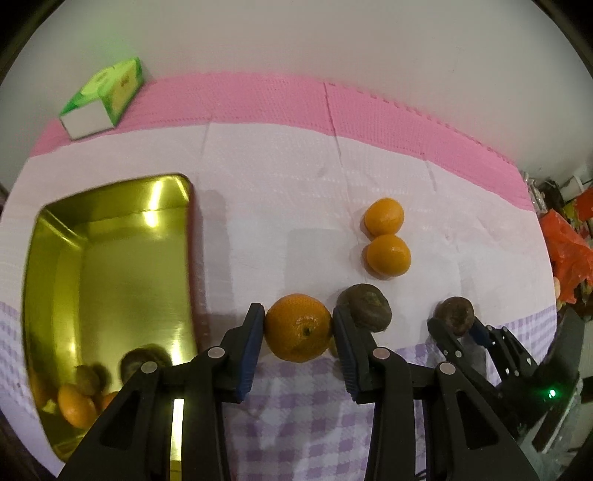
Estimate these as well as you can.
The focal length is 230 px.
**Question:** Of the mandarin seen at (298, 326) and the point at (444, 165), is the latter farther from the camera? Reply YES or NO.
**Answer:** YES.

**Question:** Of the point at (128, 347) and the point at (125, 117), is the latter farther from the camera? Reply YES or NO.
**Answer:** YES.

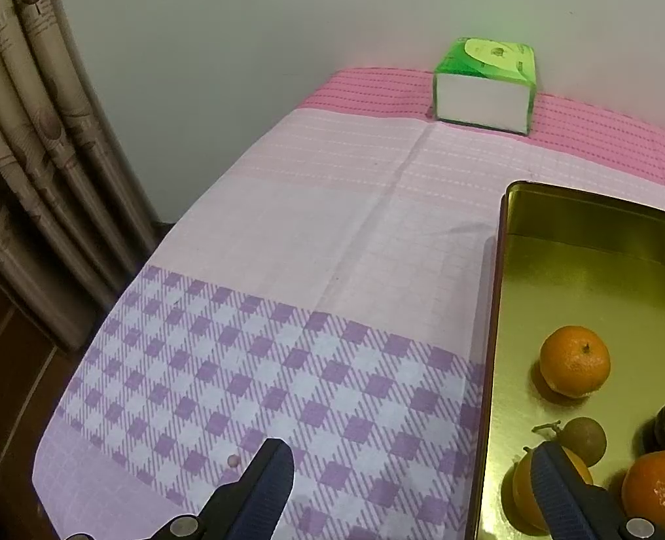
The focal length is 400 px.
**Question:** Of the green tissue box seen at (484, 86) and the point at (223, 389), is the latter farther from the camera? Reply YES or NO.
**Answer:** NO.

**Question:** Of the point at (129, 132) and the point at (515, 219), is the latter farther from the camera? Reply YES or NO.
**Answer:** NO.

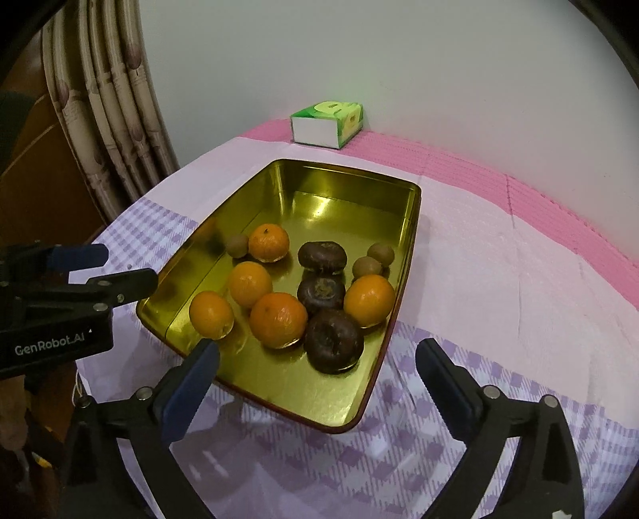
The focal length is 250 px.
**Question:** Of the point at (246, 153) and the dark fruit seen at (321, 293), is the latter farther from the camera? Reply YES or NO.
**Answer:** NO.

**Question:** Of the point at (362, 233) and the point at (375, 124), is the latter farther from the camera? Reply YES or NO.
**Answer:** YES.

